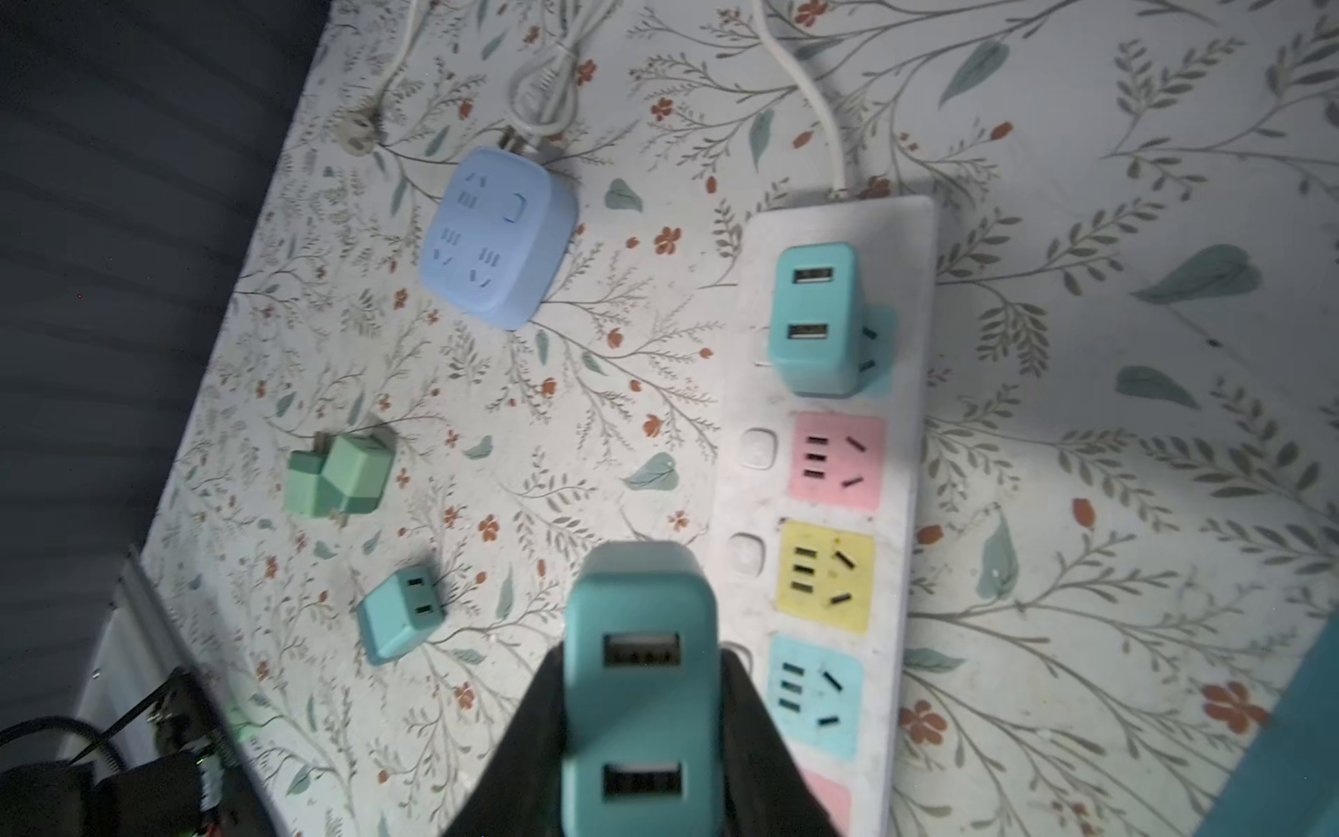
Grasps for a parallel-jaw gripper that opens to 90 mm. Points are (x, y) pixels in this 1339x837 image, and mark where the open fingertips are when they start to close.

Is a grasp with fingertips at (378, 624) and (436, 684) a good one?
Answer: No

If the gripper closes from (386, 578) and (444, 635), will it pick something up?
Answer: Yes

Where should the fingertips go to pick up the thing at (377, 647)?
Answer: [[386, 558], [434, 677]]

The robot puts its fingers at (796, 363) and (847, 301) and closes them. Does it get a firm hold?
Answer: No

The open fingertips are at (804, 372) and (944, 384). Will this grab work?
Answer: No

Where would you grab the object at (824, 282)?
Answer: [[759, 334], [896, 333]]

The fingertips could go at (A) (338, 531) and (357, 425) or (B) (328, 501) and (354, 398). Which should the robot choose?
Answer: A

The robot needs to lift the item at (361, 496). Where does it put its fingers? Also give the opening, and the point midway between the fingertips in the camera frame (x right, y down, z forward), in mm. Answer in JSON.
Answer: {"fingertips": [[317, 525], [372, 429]], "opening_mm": 90, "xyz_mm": [-236, 52, 369]}

